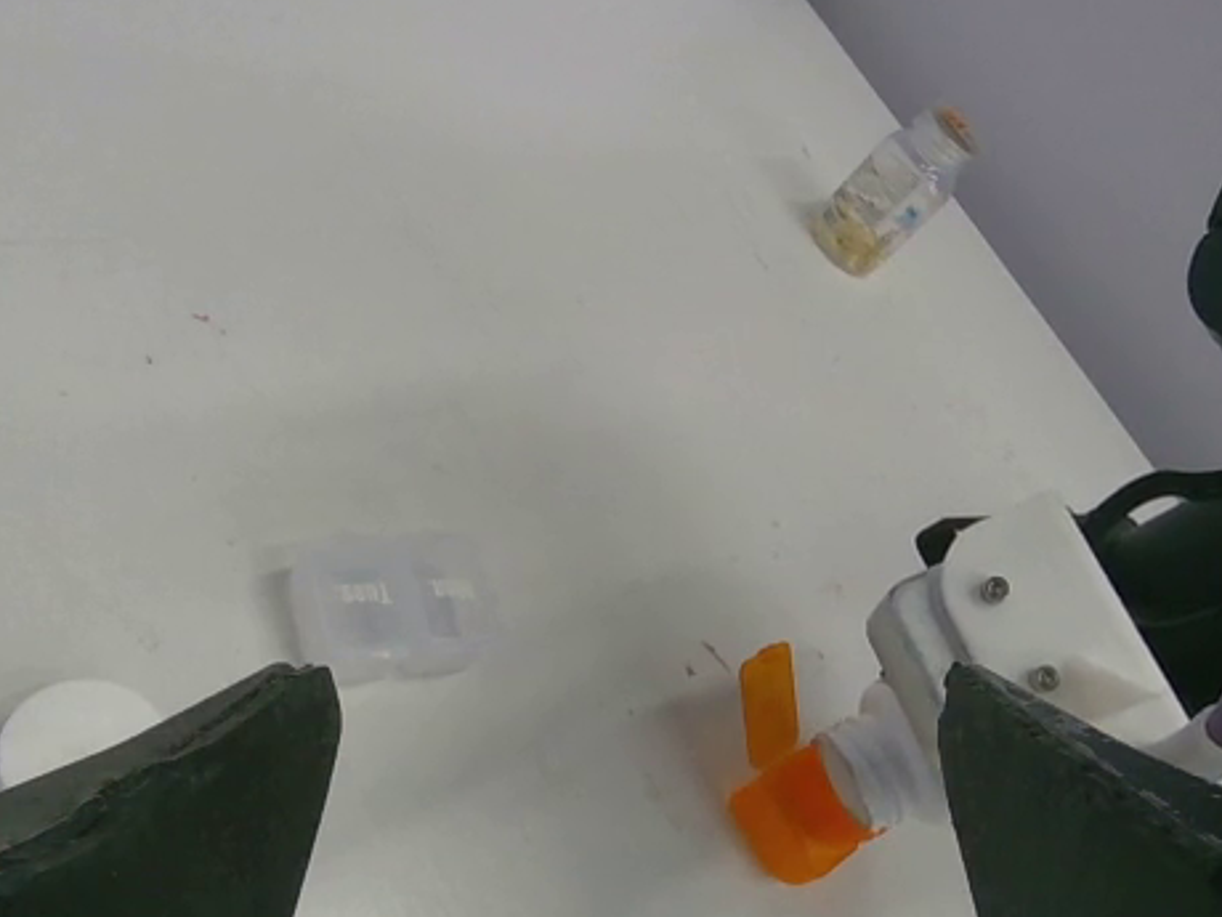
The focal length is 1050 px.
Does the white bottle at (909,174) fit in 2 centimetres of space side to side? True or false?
false
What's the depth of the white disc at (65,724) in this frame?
roughly 26.0 centimetres
